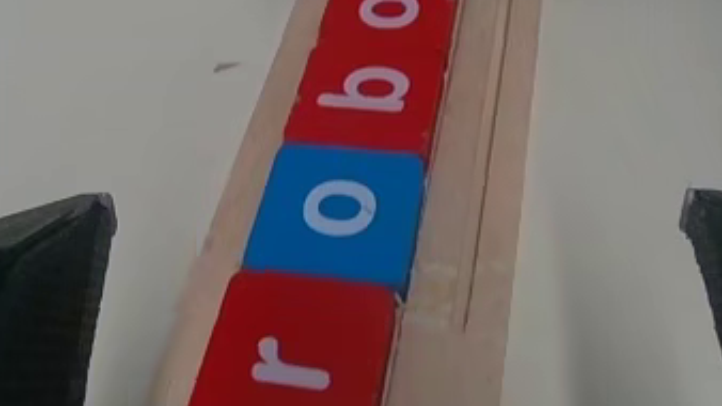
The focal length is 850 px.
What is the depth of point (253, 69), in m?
0.202
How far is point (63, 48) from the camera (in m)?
0.213
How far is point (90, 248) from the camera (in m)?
0.097
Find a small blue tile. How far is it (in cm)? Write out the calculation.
Pixel: (340, 206)
Opposite edges: (261, 201), (417, 225)
Size in pixels = sqrt((417 - 261)^2 + (225 - 201)^2) = 158 px
True size: about 3.0 cm
Distance from the camera = focal length * true size / size in pixels = 850 * 3.0 / 158 = 16.1 cm
